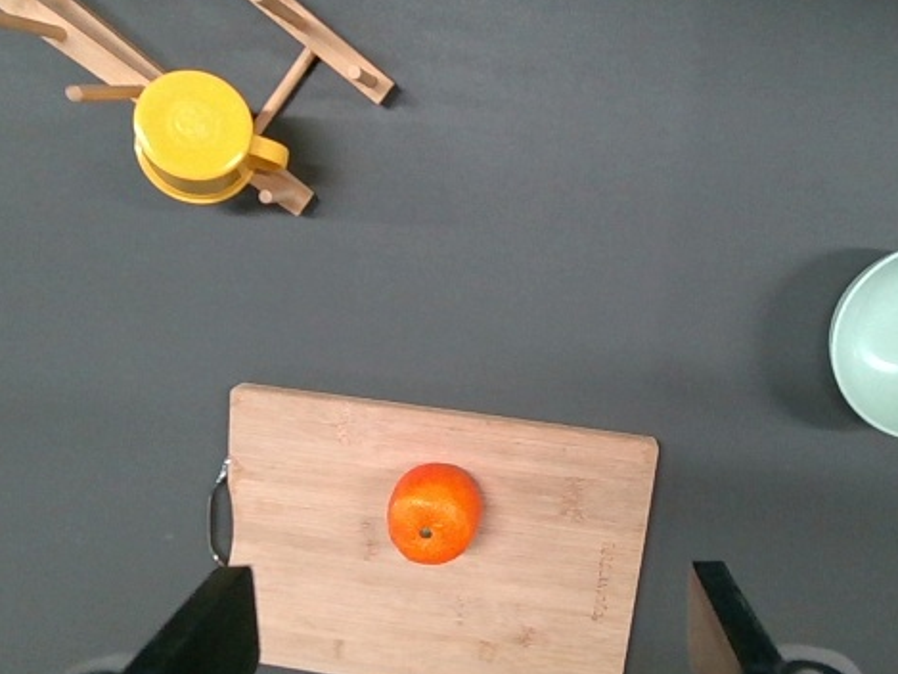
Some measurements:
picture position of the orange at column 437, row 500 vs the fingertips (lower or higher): higher
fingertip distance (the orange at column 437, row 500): 0.364 m
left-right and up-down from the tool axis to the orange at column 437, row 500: left: 0.050 m / down: 0.087 m
